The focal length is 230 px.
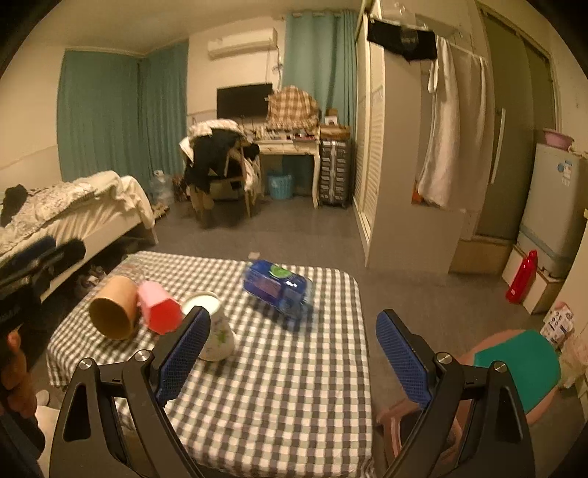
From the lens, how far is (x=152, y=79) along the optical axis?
230.3cm

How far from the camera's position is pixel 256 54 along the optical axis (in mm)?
2057

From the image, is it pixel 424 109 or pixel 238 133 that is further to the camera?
pixel 238 133

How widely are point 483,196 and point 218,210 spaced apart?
2.394 metres

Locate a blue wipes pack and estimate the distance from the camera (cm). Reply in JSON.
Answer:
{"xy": [278, 289], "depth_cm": 33.9}

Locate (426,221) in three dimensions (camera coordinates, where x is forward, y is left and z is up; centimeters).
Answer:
(117.0, -78.2, 14.7)

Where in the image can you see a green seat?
[518,368]

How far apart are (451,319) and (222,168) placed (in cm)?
181.5

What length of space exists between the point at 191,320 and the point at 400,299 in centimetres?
125.6

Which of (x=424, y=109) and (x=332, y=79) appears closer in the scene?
(x=424, y=109)

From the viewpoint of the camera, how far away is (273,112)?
2.259 m

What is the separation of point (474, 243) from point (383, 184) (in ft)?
2.656

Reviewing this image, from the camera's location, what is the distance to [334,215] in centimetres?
223.1

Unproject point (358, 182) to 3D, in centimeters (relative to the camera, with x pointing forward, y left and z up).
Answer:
(213.1, -64.6, 63.5)

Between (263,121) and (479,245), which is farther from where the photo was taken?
(263,121)

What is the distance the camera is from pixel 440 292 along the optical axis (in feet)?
3.804

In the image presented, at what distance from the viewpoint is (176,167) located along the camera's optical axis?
9.758ft

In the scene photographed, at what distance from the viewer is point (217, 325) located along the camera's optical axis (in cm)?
26.7

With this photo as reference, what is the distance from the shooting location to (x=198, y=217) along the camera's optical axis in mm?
2179
